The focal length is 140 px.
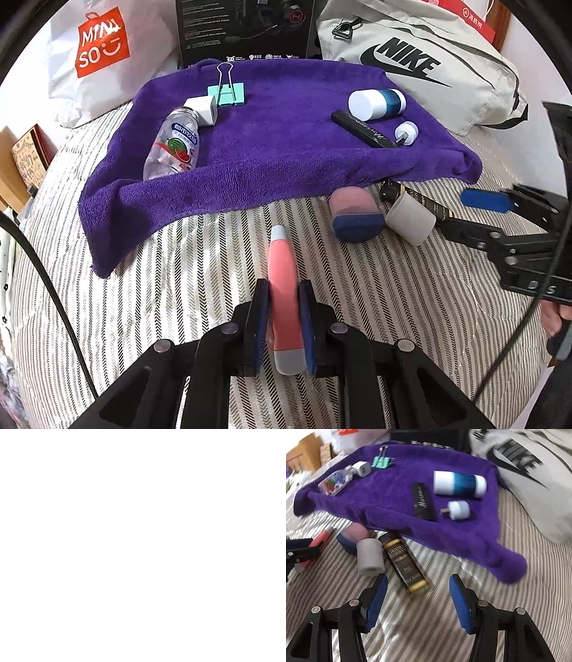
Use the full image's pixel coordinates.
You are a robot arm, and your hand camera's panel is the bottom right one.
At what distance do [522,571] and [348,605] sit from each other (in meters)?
0.154

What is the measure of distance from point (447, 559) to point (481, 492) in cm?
11.0

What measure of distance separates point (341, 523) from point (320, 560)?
6.6 centimetres

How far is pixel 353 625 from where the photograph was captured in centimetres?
5.3

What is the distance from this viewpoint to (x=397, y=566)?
13.5 centimetres

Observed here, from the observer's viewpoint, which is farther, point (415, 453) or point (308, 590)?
point (415, 453)

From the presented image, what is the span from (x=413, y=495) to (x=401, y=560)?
0.097 meters

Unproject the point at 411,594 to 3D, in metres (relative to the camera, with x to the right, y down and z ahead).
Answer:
(-0.017, 0.047, 0.123)

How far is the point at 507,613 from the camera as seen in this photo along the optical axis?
0.071 metres

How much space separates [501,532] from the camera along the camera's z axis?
173 millimetres

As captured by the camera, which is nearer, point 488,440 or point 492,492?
point 492,492

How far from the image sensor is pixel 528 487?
16.4 centimetres

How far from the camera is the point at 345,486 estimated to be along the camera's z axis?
20.8 cm

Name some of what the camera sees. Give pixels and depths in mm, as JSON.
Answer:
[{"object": "grey cylinder", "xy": [370, 556], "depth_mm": 124}, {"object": "black-and-gold box", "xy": [404, 561], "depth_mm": 137}, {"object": "pink-and-blue case", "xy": [354, 535], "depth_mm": 140}]

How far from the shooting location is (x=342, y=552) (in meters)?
0.150

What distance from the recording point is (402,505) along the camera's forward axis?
0.607ft

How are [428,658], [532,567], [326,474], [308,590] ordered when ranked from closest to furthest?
[428,658] → [308,590] → [532,567] → [326,474]

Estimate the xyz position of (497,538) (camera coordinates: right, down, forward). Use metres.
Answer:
(0.066, -0.006, 0.118)
